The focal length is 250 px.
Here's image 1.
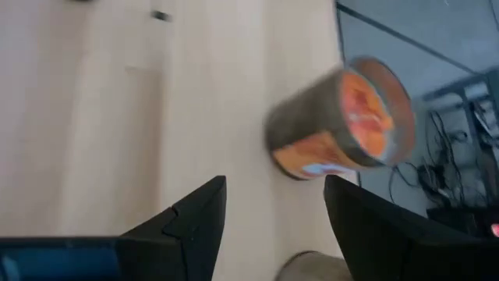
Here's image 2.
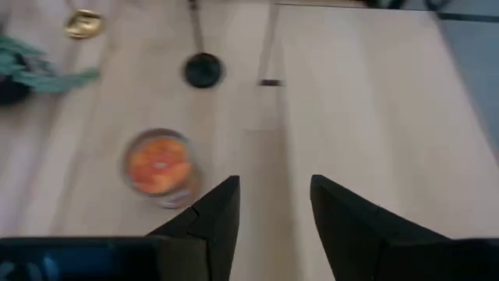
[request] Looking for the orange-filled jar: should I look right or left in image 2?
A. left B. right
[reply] A. left
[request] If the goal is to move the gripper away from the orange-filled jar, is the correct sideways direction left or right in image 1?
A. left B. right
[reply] A. left
